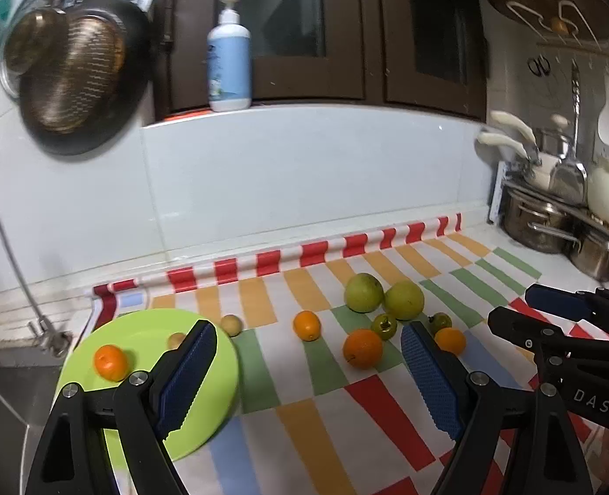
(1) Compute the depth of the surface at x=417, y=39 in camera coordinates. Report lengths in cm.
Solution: 40.8 cm
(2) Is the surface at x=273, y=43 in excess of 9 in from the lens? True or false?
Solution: true
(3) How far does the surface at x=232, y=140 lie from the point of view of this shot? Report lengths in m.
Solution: 0.341 m
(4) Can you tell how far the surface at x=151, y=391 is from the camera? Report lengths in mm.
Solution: 65 mm
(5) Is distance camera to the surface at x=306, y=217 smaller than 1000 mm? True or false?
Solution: true
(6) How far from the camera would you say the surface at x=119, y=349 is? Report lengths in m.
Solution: 0.228 m
